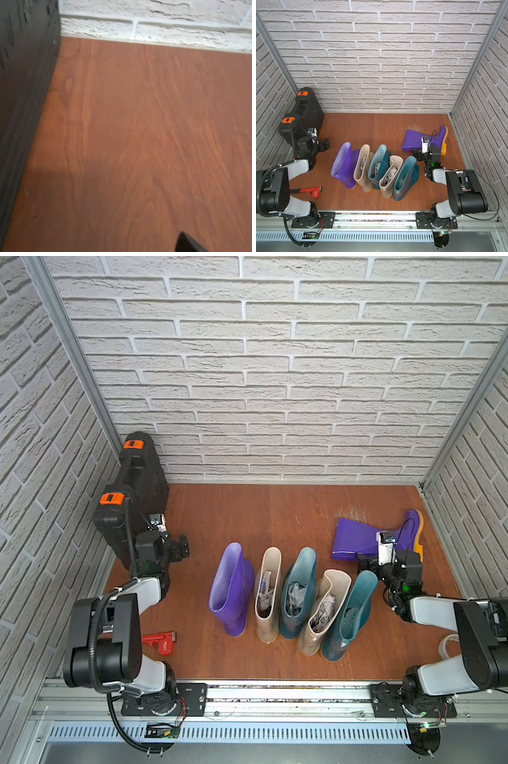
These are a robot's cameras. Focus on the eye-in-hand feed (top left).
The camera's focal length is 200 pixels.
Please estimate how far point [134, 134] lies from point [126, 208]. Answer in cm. About 8.6 cm
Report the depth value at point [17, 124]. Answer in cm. About 15.7 cm
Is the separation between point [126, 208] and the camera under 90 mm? No
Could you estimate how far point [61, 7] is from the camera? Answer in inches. About 14.2 in
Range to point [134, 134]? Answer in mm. About 257 mm
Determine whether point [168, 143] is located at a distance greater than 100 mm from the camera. Yes
